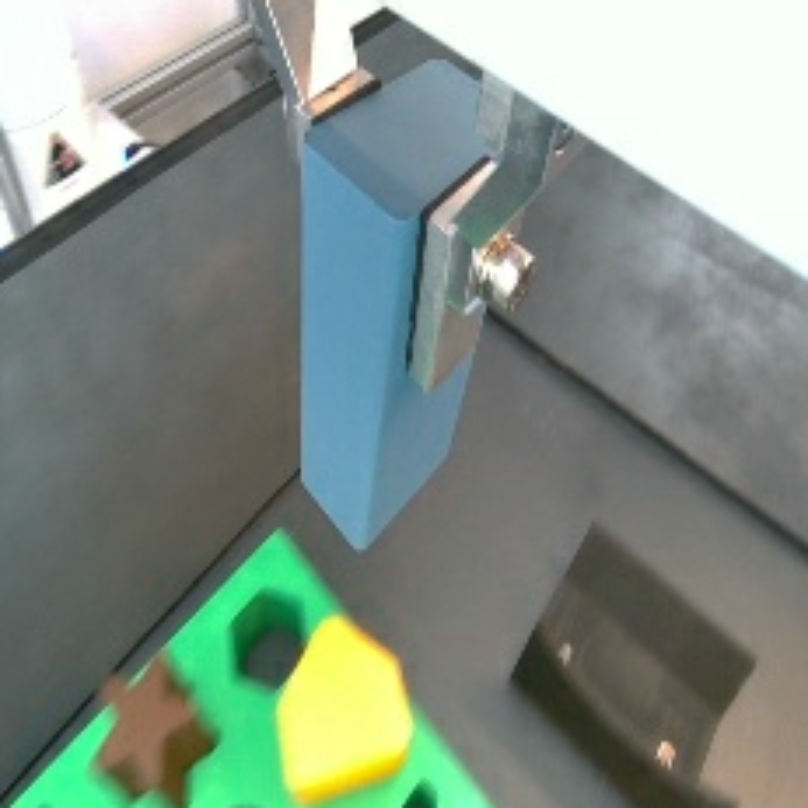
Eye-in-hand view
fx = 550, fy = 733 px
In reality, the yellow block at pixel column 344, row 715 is 0.068 metres wide.
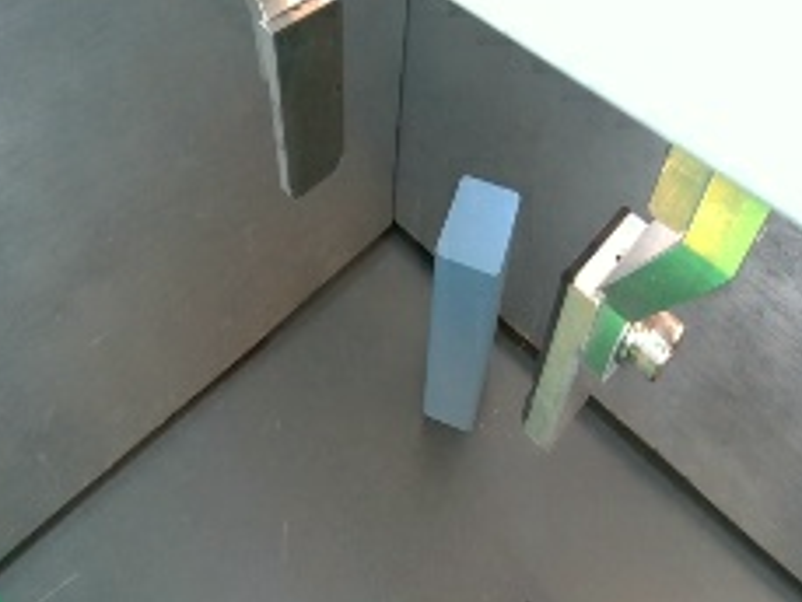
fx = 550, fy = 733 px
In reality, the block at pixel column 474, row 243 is 0.031 metres wide.
